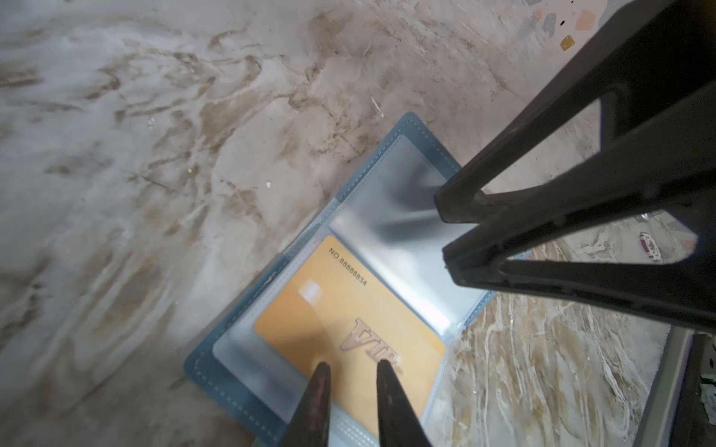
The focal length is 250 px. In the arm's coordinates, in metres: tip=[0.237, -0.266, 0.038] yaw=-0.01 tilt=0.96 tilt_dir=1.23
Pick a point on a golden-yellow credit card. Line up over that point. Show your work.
Golden-yellow credit card: pixel (334, 319)
Spot straight below the gripper: (334, 377)
Gap right in the picture ≈ 0.000 m
Gap up in the picture ≈ 0.022 m
Picture right, in the arm's axes = (cos(yaw), sin(yaw)) = (cos(-0.01), sin(-0.01)) = (1.000, -0.010)
Picture up, in the arm's axes = (-sin(yaw), cos(yaw)) = (0.010, 1.000)
Move = gap right · picture right + gap up · picture up = 0.000 · (1.000, -0.010) + 0.022 · (0.010, 1.000) = (0.000, 0.022) m
Target = tip + move = (0.237, -0.266) + (0.000, 0.022) = (0.237, -0.244) m
Distance to move = √(0.000² + 0.022²) = 0.022 m
Already lined up (within 0.02 m)? 0.022 ≥ 0.02, so no
